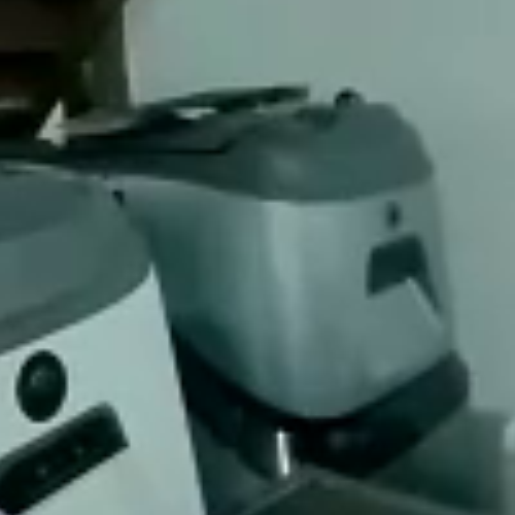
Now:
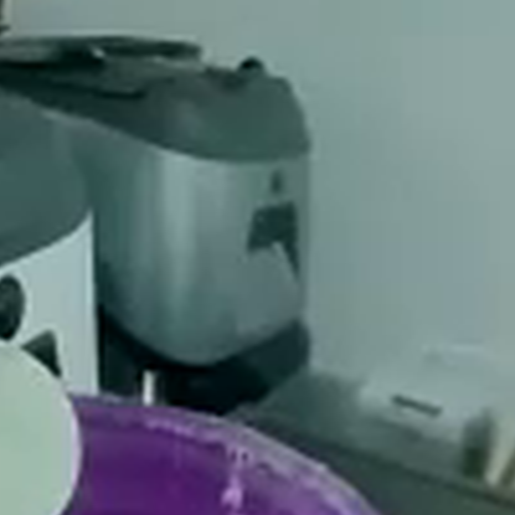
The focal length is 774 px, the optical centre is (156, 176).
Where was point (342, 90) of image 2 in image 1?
[460, 108]
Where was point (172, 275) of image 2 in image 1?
[287, 327]
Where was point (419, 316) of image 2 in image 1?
out of view
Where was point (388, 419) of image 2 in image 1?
out of view
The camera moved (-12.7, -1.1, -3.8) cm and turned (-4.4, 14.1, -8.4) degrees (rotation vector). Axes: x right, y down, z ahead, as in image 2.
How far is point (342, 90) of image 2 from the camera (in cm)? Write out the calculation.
Match in image 1: (460, 108)
Lens distortion: too large to triangulate
Depth by eye: about 145.2 cm
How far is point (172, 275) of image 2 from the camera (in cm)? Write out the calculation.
Match in image 1: (287, 327)
Lens distortion: small
Corrected for the turn = (287, 327) rotated by (4.4, -14.1, 8.4) degrees = (77, 268)
Disparity in x = 77 - 172 = -95 px
Pixels from centre = 77 - 156 = -79 px
Depth = (focal length * move right - pixels from centre * move ahead) / disparity = (774 * (-12.7) - (-79) * (-3.8)) / (-95) = (-9829.8 - 300.2) / (-95) = -10130 / (-95) = 106.6 cm
